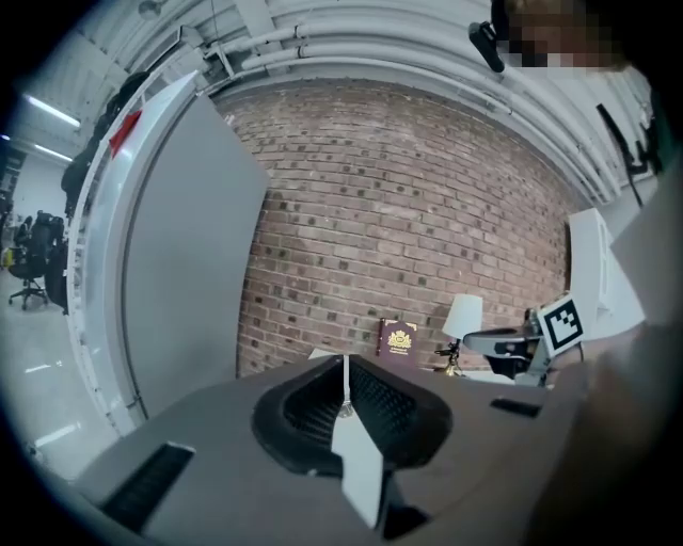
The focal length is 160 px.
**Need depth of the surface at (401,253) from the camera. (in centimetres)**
68.9

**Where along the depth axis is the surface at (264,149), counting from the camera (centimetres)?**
74.7

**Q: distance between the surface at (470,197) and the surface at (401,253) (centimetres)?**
51.1

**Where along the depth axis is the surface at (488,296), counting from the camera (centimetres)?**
65.7

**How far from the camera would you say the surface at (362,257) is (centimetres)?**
69.9

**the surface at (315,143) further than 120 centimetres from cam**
No

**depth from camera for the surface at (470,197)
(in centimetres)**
67.1

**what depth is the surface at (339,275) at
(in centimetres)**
70.3

